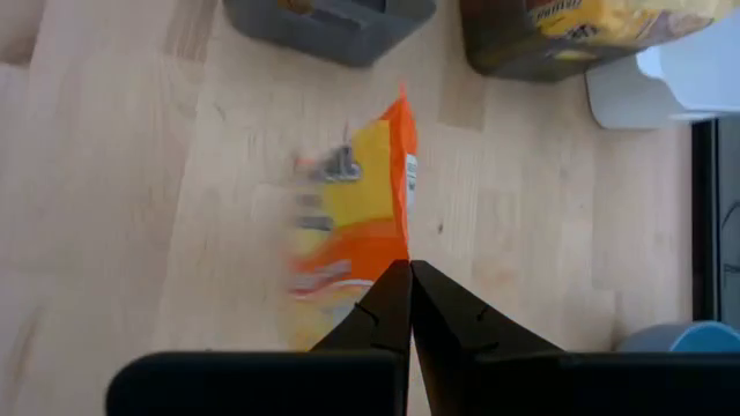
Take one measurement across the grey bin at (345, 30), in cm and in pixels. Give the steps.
Physical span ≈ 12.5 cm
Opposite edges: (242, 33), (411, 33)
Span in pixels = 411 − 242 = 169 px
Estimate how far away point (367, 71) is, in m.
0.310
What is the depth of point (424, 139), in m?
0.327
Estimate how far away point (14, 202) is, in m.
0.215
